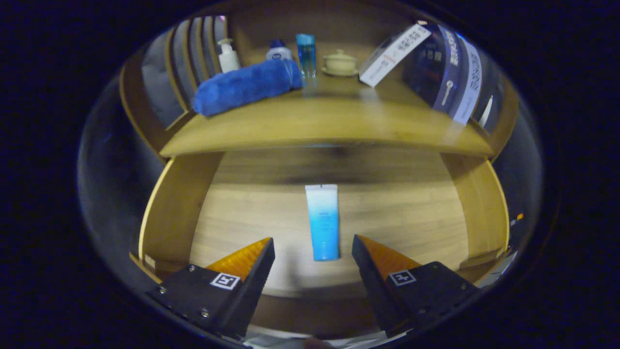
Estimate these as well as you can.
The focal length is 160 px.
For this image, is point [338, 87] less than 17 inches away from the camera? True or false? true
Point [333, 283] is how far from the camera? ~5.8 inches
In terms of depth, which comes first from the camera: point [264, 214] or point [245, 277]? point [245, 277]
